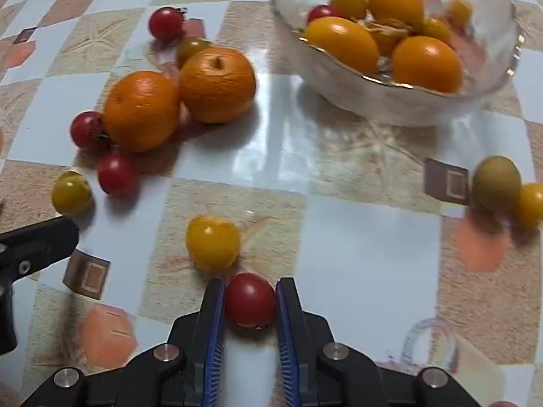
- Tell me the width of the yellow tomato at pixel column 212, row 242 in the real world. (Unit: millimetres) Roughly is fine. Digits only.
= 21
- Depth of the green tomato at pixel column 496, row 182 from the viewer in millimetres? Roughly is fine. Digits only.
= 111
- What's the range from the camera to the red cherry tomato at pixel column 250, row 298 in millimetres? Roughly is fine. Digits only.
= 114
